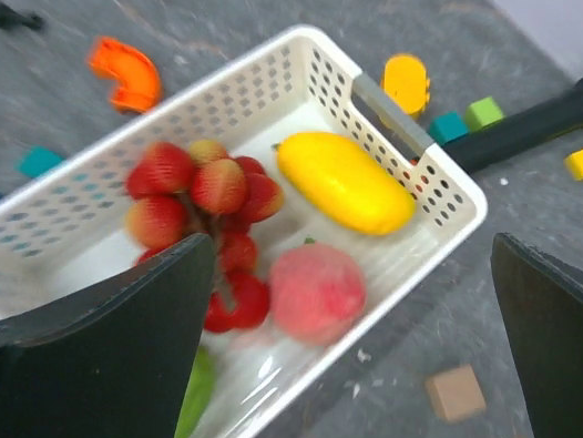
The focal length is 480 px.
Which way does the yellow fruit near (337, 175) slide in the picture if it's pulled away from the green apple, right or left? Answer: right
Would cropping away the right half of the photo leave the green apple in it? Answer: yes
